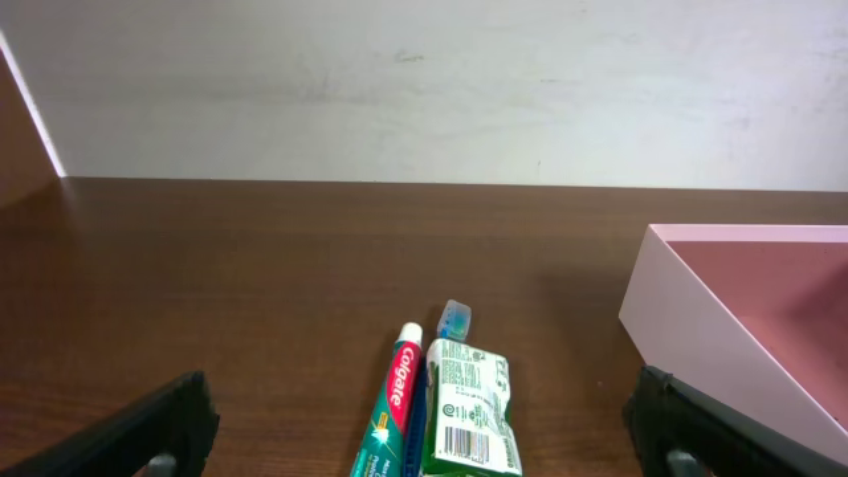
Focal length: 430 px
- the box @ x=746, y=339 distance (gripper tips): 220 mm.
